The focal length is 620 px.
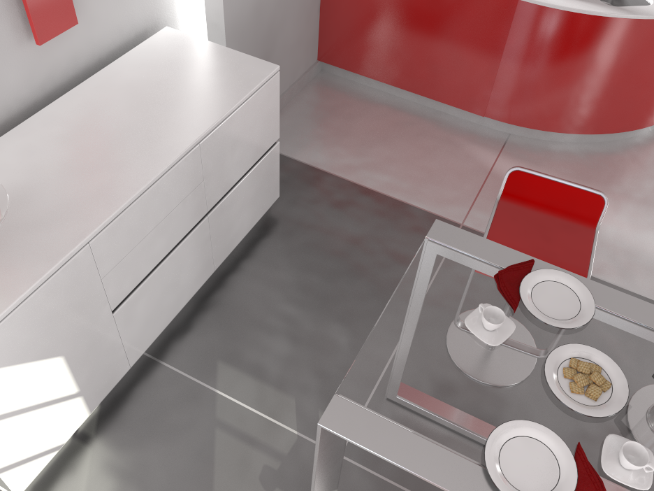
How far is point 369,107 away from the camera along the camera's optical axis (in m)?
4.07

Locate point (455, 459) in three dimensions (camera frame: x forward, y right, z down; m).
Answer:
(1.43, 0.30, 0.50)

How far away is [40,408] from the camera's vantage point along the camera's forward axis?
211cm

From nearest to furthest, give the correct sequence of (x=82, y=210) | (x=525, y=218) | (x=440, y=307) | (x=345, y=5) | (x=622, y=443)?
(x=622, y=443) < (x=440, y=307) < (x=82, y=210) < (x=525, y=218) < (x=345, y=5)

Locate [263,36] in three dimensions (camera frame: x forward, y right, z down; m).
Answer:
(3.46, -0.36, -1.16)

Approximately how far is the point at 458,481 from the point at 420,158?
8.50ft

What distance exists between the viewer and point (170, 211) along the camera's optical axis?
238cm

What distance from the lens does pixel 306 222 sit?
332 centimetres

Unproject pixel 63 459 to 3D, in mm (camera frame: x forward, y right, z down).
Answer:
(2389, -1010, 821)

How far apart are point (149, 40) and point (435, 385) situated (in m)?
2.08

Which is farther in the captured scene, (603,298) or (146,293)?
(146,293)

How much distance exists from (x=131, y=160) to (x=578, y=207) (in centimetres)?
168

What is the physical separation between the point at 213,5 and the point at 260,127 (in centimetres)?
73

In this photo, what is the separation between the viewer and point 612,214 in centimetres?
351

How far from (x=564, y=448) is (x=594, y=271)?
197 cm

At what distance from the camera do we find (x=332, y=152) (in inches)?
147

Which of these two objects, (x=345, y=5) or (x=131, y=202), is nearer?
(x=131, y=202)

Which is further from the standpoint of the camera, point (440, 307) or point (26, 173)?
point (26, 173)

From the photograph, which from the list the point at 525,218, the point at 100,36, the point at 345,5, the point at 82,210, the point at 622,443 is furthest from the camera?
the point at 345,5

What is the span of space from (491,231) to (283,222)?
1317 millimetres

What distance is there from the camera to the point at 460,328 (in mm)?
1683

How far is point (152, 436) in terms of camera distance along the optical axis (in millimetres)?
2471

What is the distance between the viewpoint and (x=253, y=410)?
257 centimetres
